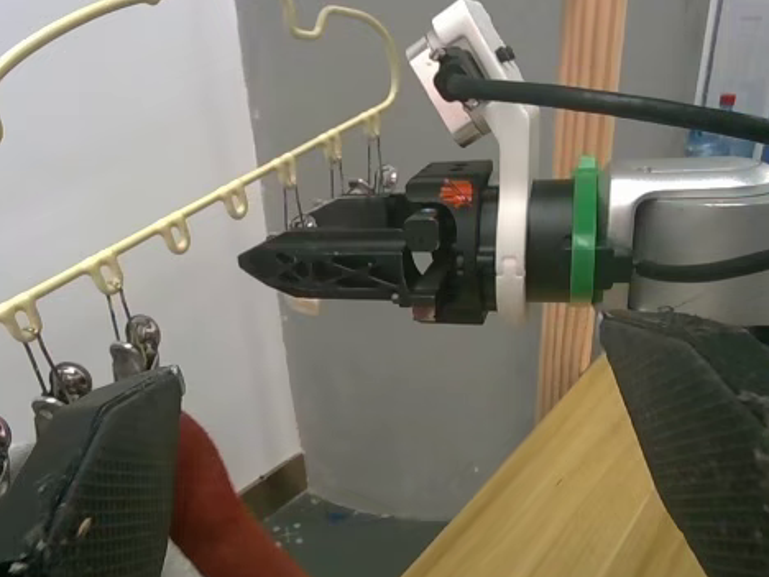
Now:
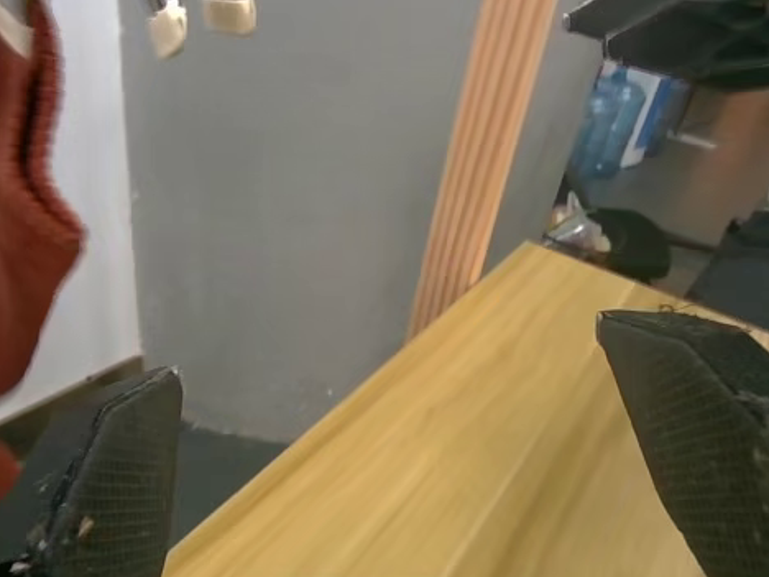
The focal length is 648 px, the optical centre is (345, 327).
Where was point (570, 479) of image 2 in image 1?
hidden
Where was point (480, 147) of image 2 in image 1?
hidden
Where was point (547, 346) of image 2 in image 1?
hidden
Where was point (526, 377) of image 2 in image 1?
hidden
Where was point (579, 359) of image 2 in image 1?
hidden
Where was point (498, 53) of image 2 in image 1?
hidden
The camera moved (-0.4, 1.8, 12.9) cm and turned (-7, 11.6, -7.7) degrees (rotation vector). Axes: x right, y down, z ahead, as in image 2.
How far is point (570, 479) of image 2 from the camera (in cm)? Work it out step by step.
Match in image 1: hidden, so can't triangulate
Depth by eye ≈ 34.7 cm
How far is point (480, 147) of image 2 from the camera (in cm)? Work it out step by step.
Match in image 1: hidden, so can't triangulate
Depth by eye ≈ 46.5 cm
